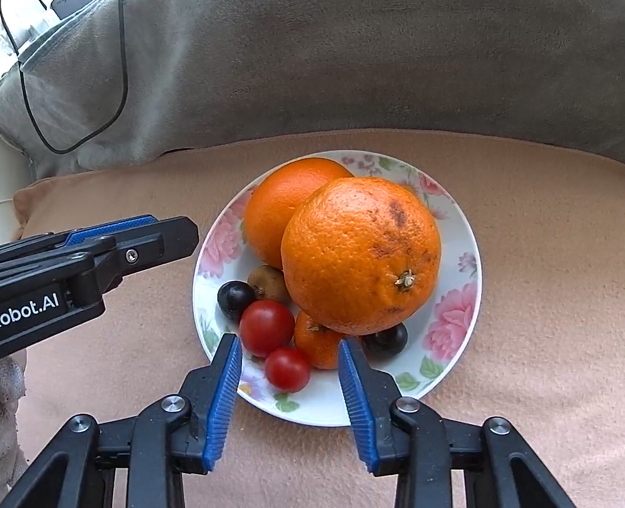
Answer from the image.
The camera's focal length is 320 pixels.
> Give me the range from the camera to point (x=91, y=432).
0.055 m
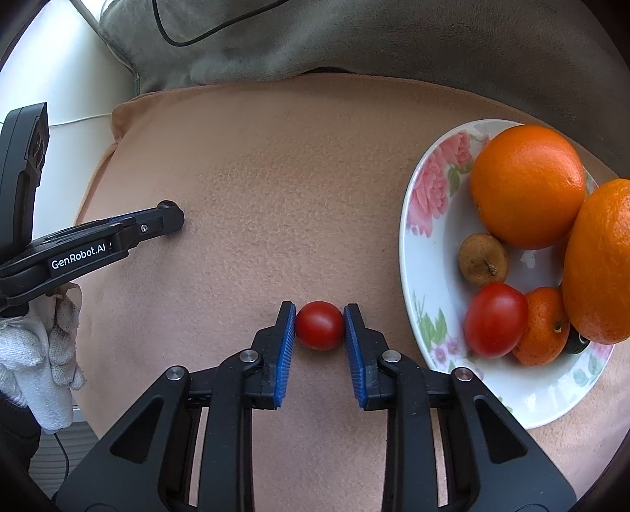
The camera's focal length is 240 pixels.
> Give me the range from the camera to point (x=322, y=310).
0.113 m
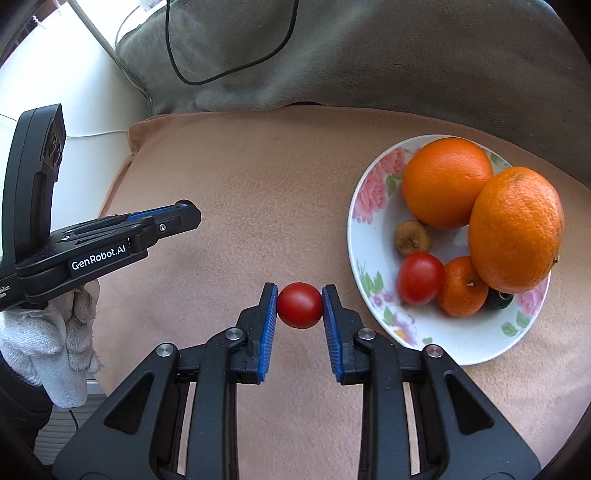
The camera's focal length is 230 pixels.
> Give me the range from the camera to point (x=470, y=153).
0.108 m
